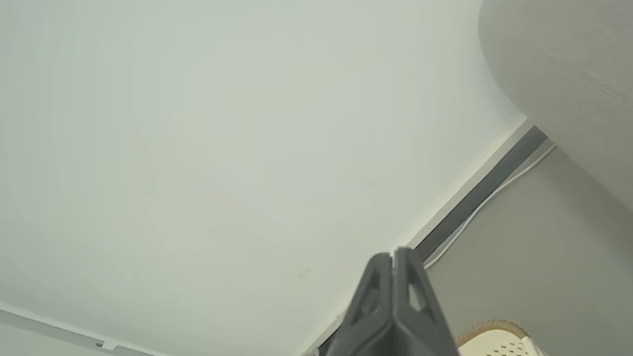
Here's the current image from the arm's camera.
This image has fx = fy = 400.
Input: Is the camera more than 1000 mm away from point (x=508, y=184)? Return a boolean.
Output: false
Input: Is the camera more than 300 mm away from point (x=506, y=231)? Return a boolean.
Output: true
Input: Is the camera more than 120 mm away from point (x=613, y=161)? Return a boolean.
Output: true
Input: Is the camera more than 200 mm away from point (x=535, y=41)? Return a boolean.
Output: true
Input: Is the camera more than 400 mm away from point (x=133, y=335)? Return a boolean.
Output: true
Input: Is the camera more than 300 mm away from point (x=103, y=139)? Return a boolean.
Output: true
